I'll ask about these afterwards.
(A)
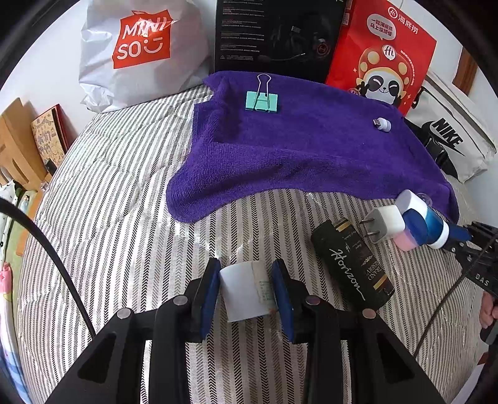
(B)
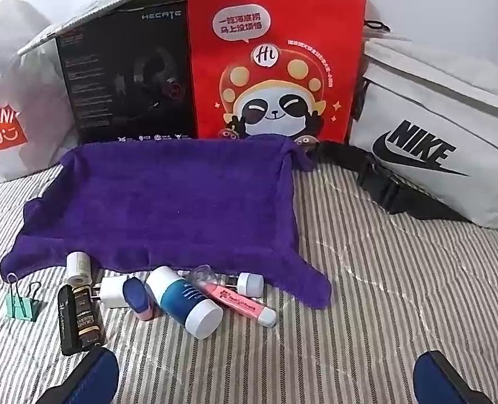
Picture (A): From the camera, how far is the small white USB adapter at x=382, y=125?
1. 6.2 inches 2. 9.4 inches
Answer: 2
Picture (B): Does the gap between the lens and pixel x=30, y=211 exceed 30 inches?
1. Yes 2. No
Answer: 2
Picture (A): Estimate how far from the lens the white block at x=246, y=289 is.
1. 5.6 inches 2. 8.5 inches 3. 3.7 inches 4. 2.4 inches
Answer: 3
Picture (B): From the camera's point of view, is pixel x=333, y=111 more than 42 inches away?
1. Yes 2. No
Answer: 2
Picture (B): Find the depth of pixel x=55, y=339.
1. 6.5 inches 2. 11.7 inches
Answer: 2
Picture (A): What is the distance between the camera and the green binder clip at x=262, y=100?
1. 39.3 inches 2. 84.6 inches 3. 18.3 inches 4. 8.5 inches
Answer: 4
